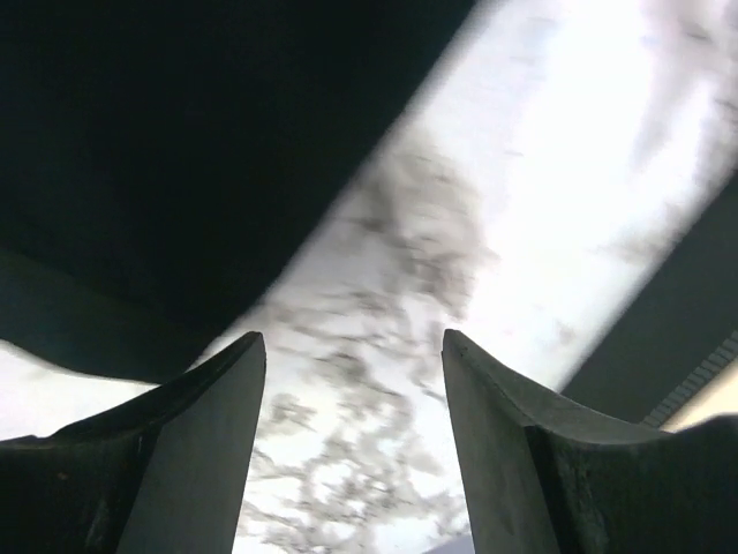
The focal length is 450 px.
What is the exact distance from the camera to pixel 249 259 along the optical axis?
0.458 ft

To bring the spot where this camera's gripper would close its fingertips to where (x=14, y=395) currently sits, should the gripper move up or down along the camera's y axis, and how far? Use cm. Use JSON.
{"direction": "down", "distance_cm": 2.0}

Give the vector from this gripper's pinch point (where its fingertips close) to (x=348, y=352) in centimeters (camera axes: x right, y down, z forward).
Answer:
(-0.3, 1.0, 3.4)

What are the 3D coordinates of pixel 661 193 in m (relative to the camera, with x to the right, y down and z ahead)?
(0.110, -0.033, 0.170)

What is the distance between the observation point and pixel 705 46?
13.3cm

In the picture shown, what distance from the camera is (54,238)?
0.389 ft

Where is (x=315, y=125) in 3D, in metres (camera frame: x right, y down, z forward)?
(-0.015, -0.040, 0.117)

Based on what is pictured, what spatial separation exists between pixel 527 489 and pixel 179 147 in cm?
10.6

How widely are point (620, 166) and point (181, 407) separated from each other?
155mm

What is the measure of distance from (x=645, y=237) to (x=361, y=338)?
0.124 metres

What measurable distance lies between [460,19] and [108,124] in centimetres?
8.7

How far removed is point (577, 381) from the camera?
9.57 inches

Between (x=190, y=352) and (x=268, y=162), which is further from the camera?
(x=190, y=352)

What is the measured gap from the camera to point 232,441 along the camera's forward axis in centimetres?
11.2

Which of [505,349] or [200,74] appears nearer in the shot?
[200,74]

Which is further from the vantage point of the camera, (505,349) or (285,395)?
(505,349)

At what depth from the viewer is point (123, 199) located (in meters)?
0.116

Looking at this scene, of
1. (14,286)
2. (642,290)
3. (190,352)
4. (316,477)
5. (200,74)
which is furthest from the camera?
(316,477)

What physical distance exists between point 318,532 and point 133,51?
0.981 ft

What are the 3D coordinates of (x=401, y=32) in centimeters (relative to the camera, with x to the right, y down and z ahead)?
(0.7, -5.9, 10.8)

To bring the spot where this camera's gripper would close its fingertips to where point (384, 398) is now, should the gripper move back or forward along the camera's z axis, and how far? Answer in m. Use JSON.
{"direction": "forward", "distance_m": 0.064}

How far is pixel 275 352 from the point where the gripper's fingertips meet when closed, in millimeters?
39

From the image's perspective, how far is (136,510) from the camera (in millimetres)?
68

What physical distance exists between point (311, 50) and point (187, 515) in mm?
103

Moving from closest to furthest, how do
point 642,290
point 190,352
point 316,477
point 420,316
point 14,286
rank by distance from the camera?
point 14,286 < point 190,352 < point 420,316 < point 642,290 < point 316,477

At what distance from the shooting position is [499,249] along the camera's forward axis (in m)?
0.167

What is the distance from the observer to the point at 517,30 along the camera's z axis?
4.53 inches
